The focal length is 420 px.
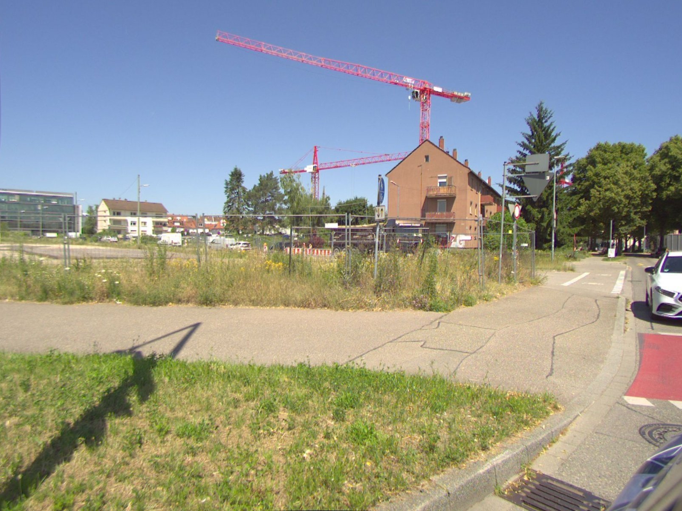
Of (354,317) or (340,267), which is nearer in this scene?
(354,317)

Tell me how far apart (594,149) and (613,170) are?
6.16 meters

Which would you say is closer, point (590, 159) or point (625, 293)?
point (625, 293)

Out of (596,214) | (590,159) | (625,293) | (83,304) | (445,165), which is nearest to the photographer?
(83,304)

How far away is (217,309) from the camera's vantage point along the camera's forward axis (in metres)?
8.41

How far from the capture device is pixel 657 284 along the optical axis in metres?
9.25

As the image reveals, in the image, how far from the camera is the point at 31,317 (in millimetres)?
7293

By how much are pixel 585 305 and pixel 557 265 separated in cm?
1890

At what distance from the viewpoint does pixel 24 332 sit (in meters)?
6.27

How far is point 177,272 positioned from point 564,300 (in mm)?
9491

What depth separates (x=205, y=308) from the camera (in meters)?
8.50

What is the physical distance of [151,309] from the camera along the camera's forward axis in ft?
26.9

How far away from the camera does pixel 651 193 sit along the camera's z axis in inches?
2313

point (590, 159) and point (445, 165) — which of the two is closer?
point (445, 165)

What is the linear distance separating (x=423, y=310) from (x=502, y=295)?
3445 millimetres

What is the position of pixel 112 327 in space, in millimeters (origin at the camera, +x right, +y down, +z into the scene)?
(-3709, 1120, 6718)

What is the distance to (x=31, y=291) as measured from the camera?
9.17m

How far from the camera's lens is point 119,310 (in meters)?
8.11

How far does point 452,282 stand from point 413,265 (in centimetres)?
118

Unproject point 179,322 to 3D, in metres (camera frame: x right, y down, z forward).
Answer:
(-2.78, 1.11, 7.17)

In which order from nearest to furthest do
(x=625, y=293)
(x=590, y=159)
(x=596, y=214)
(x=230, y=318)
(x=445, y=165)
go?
(x=230, y=318)
(x=625, y=293)
(x=445, y=165)
(x=596, y=214)
(x=590, y=159)

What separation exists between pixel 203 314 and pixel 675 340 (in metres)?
8.00

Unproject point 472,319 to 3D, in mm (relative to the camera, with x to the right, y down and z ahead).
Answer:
(2491, 1170, 8225)
